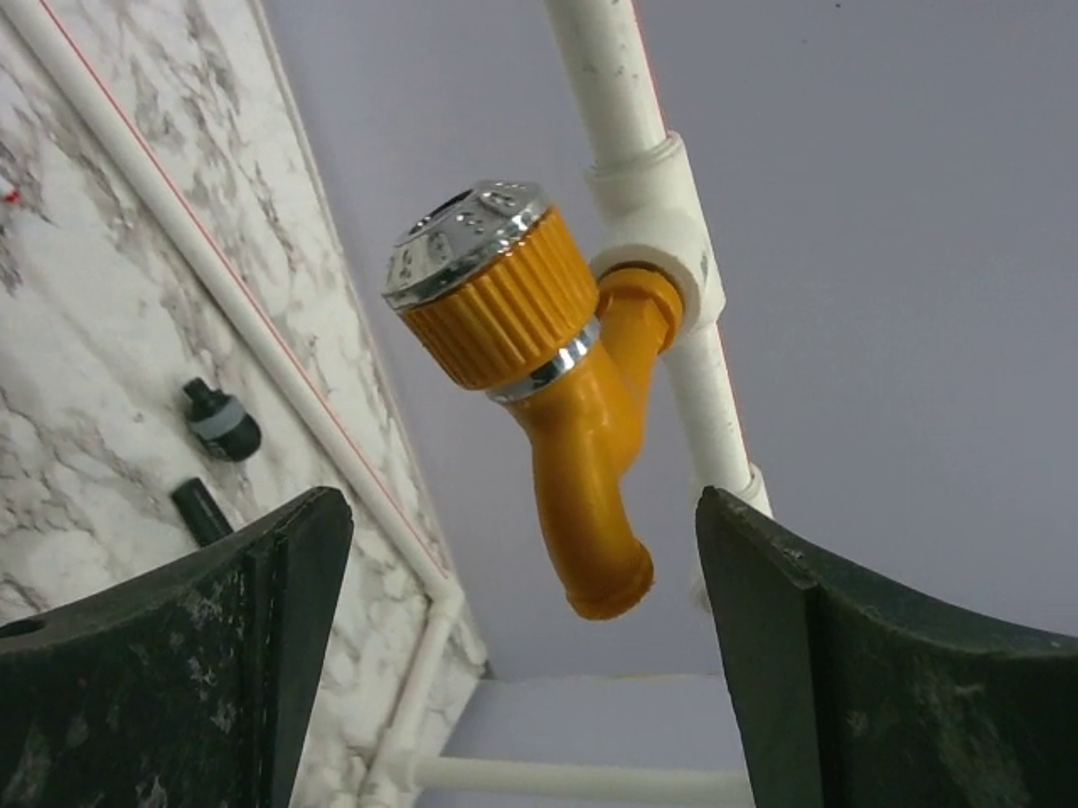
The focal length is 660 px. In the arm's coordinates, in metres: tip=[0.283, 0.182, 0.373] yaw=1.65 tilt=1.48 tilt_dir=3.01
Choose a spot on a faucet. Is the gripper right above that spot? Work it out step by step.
Faucet: at (565, 396)
Where the gripper would land: (518, 495)
Offset right in the picture ≈ -0.015 m (measured parallel to the ground, though from here the point appears right of the landing spot)
Offset up in the picture ≈ 0.013 m
Picture right, in the arm's axes = (cos(yaw), sin(yaw)) = (cos(1.65), sin(1.65)) = (-0.079, 0.997)
Picture up, in the arm's axes = (-sin(yaw), cos(yaw)) = (-0.997, -0.079)
Move = offset right × picture right + offset up × picture up = -0.015 × (-0.079, 0.997) + 0.013 × (-0.997, -0.079) = (-0.012, -0.016) m
Target = tip + move = (0.283, 0.182) + (-0.012, -0.016) = (0.271, 0.166) m
Distance to move = √((-0.012)² + (-0.016)²) = 0.02000 m
Lined up (within 0.02 m)? 0.02000 ≥ 0.02, so no
